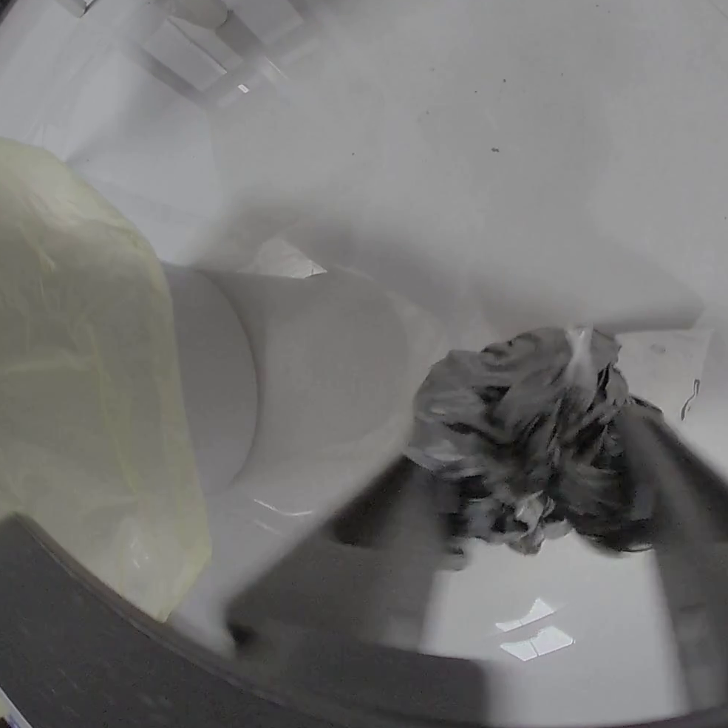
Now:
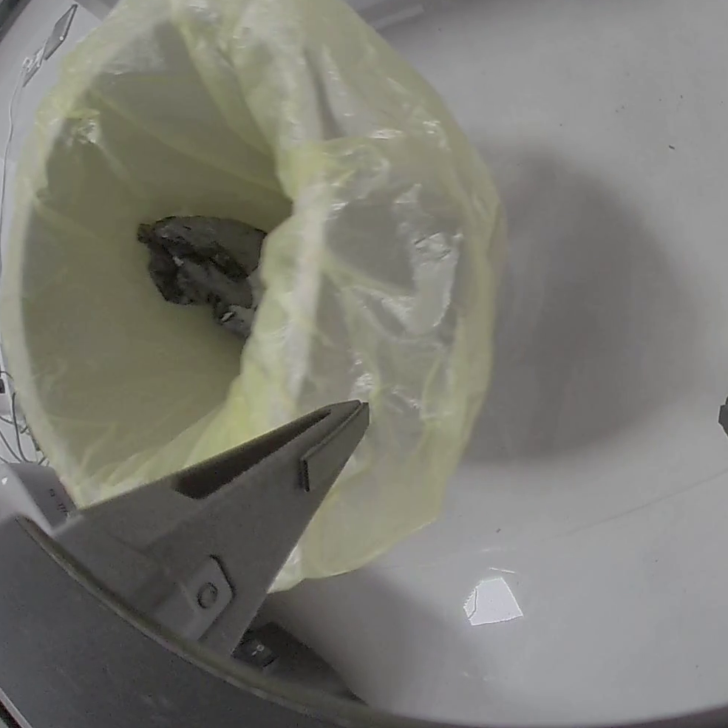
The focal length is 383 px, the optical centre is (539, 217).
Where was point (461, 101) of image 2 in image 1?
[250, 151]
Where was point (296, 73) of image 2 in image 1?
moved
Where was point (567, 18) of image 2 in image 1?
[362, 22]
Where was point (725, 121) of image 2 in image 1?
[569, 98]
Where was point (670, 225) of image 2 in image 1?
[504, 256]
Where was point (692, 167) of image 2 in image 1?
[527, 170]
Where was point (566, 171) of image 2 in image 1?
[362, 212]
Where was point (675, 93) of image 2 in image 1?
[495, 78]
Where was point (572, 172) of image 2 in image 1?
[369, 211]
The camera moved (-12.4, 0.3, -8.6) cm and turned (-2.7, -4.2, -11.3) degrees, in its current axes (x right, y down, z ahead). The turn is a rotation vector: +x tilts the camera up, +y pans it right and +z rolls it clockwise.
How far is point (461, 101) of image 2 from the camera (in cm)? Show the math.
In image 1: (250, 151)
Lens distortion: too large to triangulate
Estimated depth ≈ 36.4 cm
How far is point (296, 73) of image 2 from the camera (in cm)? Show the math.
In image 1: it moved, so can't triangulate
Estimated depth ≈ 9.2 cm
